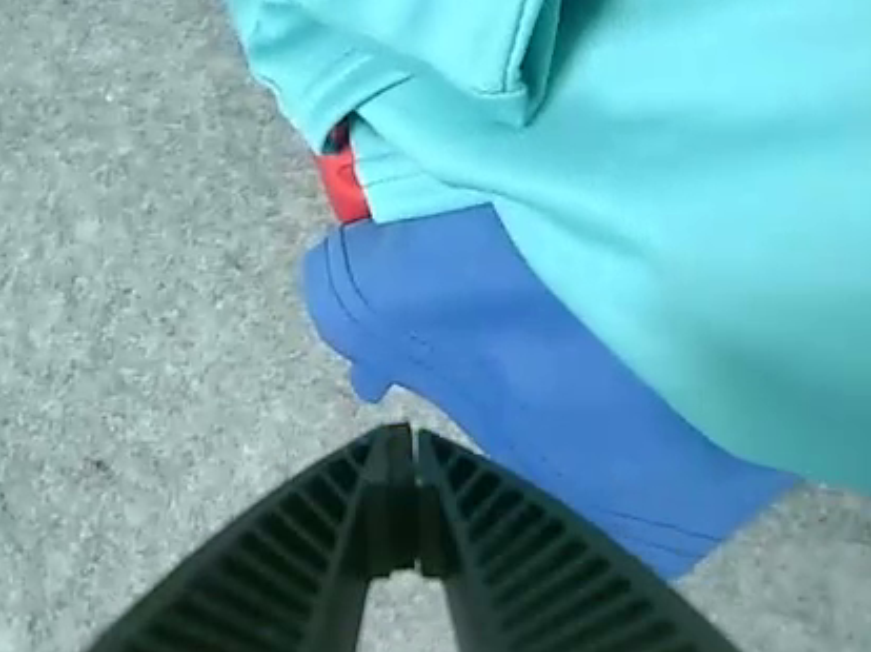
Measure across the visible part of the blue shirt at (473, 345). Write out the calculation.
Actual span ≈ 13.5 cm
Opposite edges: (341, 228), (705, 553)
Apparent span = √((705 - 341)² + (553 - 228)²) = 488 px
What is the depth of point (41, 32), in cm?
34.4
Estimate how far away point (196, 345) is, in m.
0.318
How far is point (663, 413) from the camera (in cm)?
22.1
